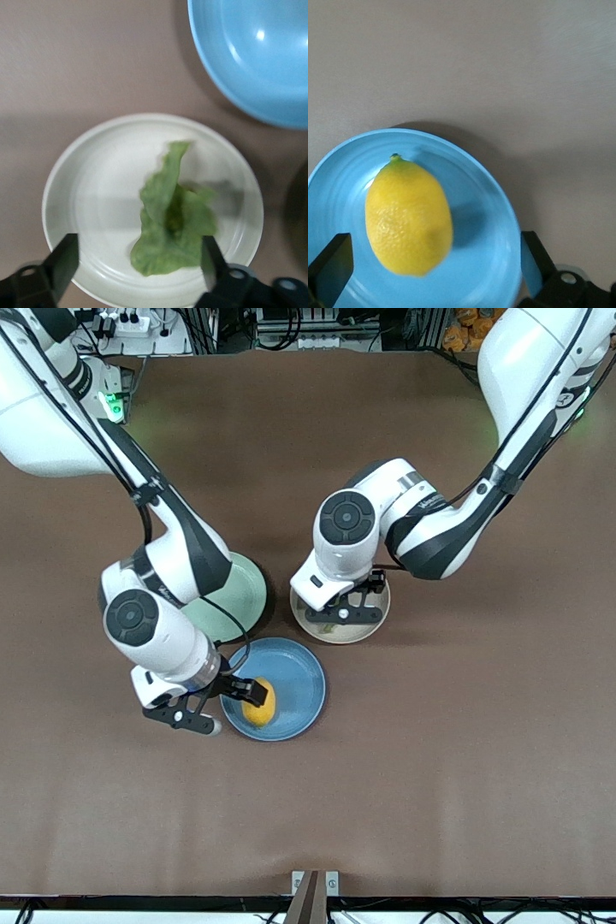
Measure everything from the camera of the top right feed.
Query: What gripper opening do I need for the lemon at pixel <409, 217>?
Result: Around 59 mm
